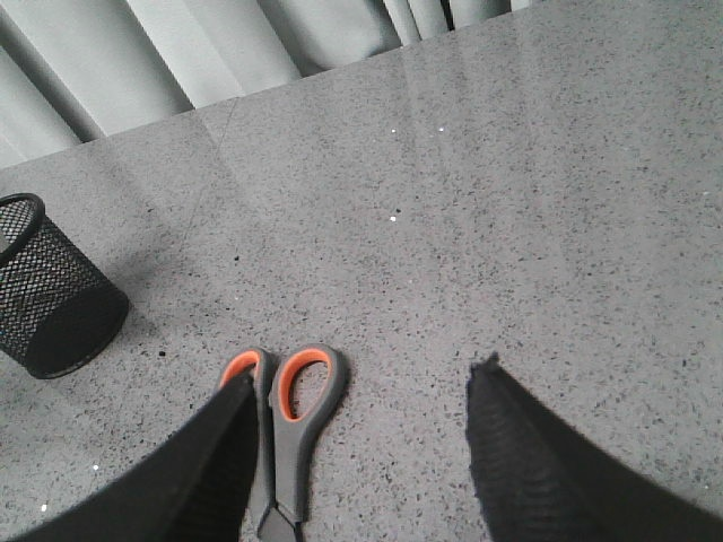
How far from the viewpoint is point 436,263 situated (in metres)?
0.337

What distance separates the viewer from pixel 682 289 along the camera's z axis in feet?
0.889

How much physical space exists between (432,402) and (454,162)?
0.194 m

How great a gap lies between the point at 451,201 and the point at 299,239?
0.111 meters

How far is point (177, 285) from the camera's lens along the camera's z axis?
407mm

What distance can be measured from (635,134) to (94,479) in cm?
38.4

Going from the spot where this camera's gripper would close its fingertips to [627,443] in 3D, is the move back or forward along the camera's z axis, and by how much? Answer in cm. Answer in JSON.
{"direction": "forward", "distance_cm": 11.3}

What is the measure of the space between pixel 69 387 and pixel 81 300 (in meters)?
0.058

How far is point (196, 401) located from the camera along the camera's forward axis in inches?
12.73

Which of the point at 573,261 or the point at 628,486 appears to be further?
the point at 573,261

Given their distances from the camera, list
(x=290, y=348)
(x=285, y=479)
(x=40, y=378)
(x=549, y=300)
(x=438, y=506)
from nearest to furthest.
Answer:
(x=438, y=506) < (x=285, y=479) < (x=549, y=300) < (x=290, y=348) < (x=40, y=378)

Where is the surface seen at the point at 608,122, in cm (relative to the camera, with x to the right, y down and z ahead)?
(16.4, -9.2, 37.6)

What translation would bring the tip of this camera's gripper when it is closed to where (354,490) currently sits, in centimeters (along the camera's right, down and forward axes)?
(-0.6, 7.4, 13.8)

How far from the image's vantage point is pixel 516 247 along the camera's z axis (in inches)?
12.76

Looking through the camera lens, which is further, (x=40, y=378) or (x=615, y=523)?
(x=40, y=378)

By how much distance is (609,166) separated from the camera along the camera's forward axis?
1.135ft

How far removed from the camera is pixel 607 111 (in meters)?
0.384

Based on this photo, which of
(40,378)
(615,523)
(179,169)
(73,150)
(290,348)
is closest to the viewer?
(615,523)

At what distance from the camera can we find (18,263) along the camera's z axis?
319mm

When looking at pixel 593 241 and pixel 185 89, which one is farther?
pixel 185 89

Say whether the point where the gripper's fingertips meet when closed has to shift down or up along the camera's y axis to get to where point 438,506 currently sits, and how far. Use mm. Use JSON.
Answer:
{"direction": "down", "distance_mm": 74}

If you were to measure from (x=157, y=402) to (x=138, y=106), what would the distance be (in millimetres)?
414

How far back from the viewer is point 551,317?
0.930ft

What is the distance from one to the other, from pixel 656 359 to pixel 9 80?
2.217ft

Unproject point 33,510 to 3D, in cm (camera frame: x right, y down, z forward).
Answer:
(-18.3, 13.8, 30.6)

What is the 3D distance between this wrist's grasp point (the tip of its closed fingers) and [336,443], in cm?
17.0

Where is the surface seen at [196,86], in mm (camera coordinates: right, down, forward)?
(-187, -190, 612)
